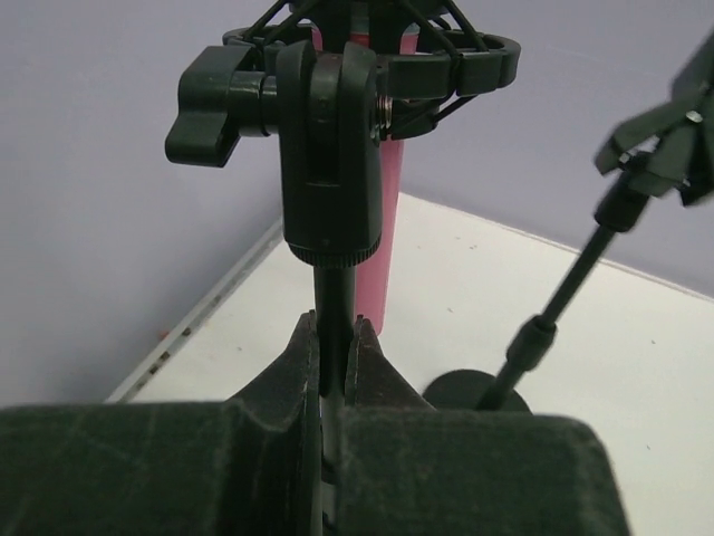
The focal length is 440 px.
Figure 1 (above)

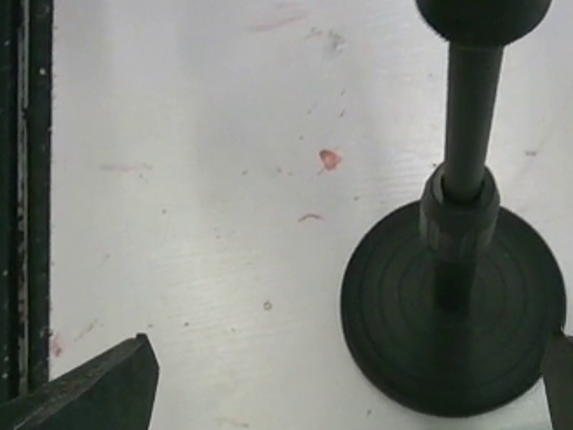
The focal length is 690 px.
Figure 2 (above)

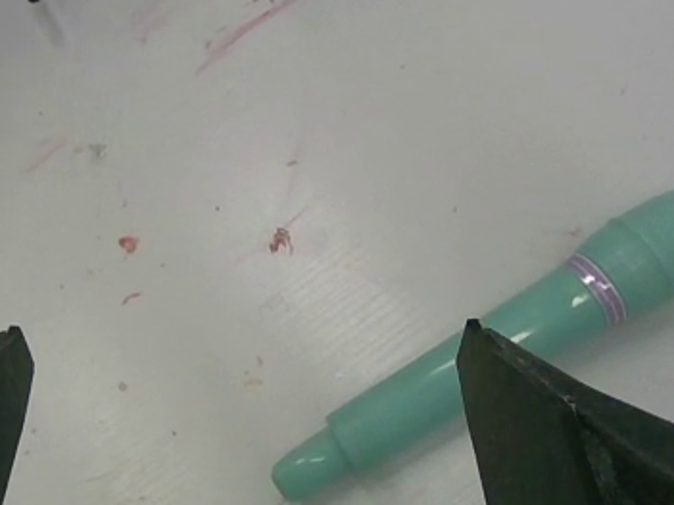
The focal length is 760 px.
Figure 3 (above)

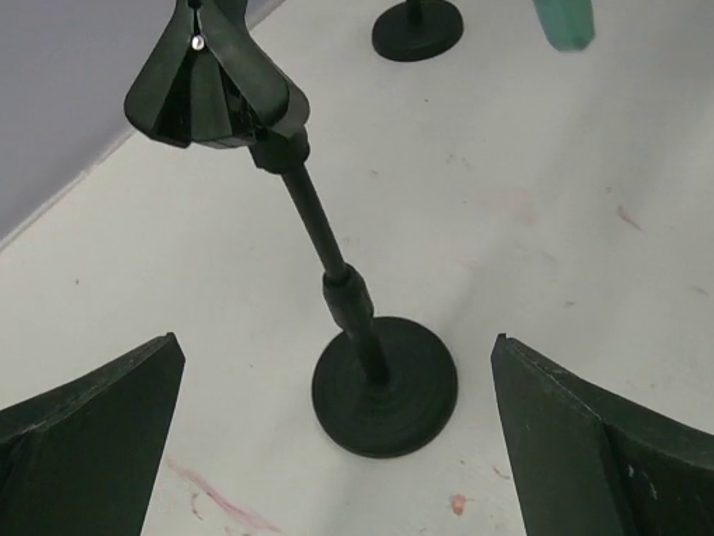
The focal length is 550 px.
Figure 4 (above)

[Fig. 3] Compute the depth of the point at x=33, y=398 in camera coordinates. 40.7 cm, roughly.
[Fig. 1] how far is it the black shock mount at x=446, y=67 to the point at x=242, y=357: Best guess: 36.5 cm.
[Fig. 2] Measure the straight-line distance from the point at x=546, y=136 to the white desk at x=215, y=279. Best guess: 19.0 cm.
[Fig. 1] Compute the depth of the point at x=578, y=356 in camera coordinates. 48.0 cm from the camera.
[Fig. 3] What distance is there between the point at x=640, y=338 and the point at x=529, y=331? That's roughly 6.4 cm.
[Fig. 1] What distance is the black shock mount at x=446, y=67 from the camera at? I'd say 10.7 cm.
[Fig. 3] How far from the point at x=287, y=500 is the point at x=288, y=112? That's roughly 22.5 cm.
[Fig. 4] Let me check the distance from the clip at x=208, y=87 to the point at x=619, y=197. roughly 41.0 cm
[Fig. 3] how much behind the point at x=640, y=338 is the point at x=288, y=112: The gap is 8.7 cm.
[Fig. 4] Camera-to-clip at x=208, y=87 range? Looks like 16.1 cm.
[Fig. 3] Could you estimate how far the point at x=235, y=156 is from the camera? Estimated at 45.0 cm.
